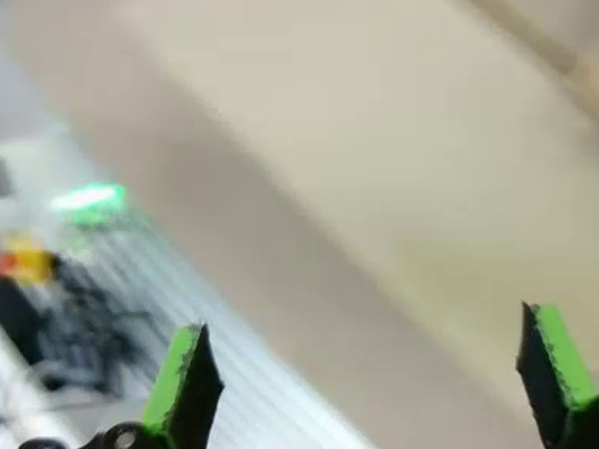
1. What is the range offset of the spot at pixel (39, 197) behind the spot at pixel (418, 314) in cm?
Around 42.4 centimetres deeper.
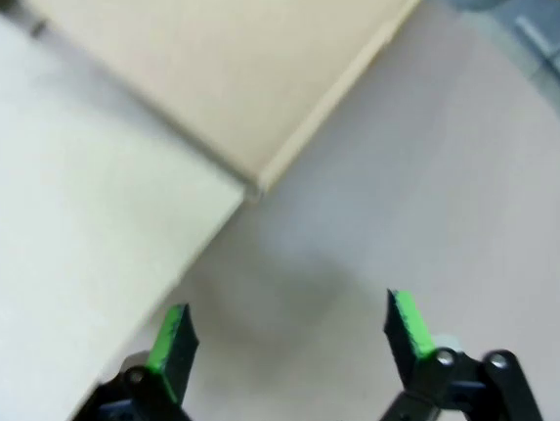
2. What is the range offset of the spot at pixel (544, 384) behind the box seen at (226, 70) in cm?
Around 12.8 centimetres deeper.
